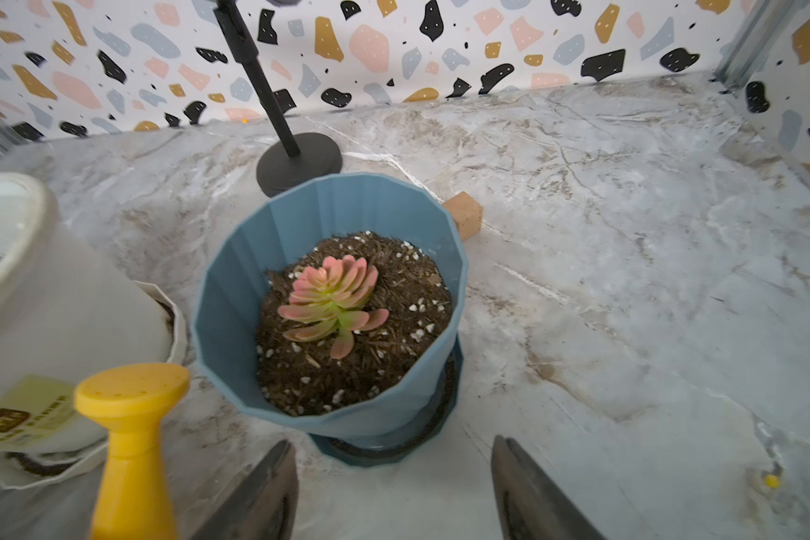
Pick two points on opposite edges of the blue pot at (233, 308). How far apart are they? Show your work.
Actual span ~ 18.2 cm
Edges: (222, 245), (462, 366)
Apparent span = sqrt((462 - 222)**2 + (366 - 245)**2) = 269 px
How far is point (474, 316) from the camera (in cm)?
27.0
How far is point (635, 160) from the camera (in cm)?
34.3
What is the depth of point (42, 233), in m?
0.181
